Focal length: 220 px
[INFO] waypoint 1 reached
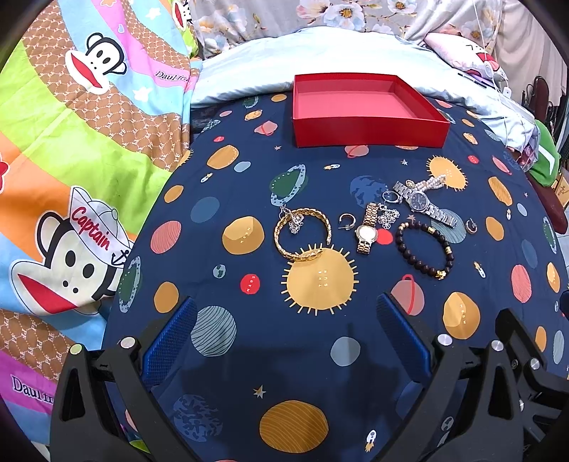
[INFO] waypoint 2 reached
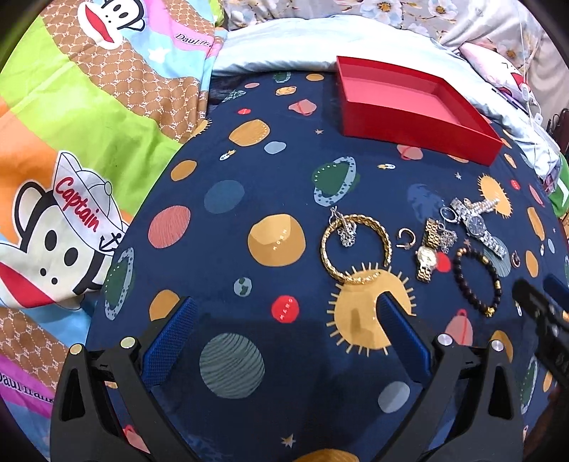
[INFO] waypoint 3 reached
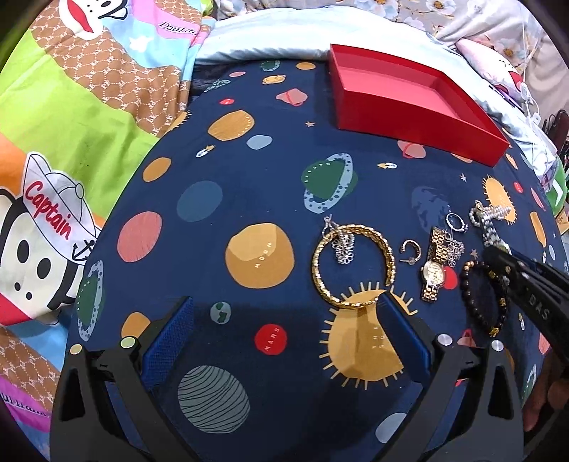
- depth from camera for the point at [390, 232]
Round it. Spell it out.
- Fifteen centimetres
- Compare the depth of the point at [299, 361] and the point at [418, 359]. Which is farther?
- The point at [299, 361]
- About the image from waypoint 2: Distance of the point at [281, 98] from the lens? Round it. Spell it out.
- Thirty-one centimetres
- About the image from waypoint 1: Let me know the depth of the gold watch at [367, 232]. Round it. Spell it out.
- Twenty centimetres
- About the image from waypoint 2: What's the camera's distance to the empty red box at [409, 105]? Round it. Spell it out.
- Twenty-nine centimetres
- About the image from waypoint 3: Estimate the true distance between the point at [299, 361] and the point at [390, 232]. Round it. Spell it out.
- Eleven centimetres
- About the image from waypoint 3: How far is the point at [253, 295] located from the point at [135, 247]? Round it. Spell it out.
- Eleven centimetres
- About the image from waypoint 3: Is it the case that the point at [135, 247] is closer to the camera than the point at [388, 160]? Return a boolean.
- True
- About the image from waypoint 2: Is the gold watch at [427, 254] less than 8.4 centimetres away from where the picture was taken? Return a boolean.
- False
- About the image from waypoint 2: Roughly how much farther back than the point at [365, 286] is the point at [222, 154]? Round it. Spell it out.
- Nine centimetres
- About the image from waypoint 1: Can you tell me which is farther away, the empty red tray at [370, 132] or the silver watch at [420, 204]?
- The empty red tray
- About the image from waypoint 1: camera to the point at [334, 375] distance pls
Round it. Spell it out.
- Fourteen centimetres
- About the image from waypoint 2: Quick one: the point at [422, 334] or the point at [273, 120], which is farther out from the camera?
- The point at [273, 120]
